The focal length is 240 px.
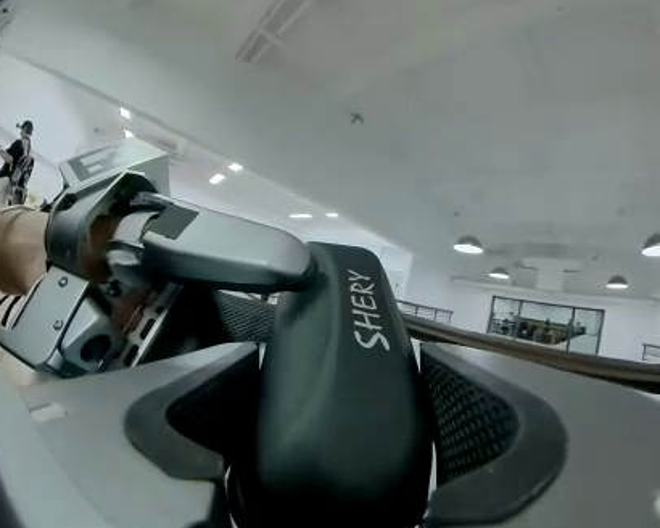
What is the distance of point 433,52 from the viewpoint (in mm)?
1932

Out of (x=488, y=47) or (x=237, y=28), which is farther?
(x=237, y=28)

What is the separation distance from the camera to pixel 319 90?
3051 millimetres

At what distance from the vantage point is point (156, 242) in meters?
0.096

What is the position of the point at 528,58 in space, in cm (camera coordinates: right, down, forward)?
(211.3, -206.9, 153.5)

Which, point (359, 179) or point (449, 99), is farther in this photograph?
point (359, 179)

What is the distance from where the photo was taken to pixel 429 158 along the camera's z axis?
153.81 inches

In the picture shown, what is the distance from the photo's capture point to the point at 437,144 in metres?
3.473

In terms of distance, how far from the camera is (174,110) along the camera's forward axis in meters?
2.368

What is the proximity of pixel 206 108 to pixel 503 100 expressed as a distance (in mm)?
3846

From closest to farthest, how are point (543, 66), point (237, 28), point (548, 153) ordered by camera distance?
point (543, 66) < point (237, 28) < point (548, 153)

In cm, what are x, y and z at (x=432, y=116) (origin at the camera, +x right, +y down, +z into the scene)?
(149.2, -209.8, 294.1)

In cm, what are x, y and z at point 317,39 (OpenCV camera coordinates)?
(-16.7, -262.6, 214.2)

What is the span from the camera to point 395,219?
4.933 meters

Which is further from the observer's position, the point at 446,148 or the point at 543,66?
the point at 446,148

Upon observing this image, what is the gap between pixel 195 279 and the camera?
4.18 inches

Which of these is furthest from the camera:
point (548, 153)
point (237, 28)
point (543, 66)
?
point (548, 153)

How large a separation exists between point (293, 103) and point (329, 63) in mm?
839

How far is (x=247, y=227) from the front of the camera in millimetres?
111

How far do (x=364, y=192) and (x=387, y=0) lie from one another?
305.7 cm

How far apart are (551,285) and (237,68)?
24.956 feet

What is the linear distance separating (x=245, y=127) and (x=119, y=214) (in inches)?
138.98

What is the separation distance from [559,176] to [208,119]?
5.494 meters
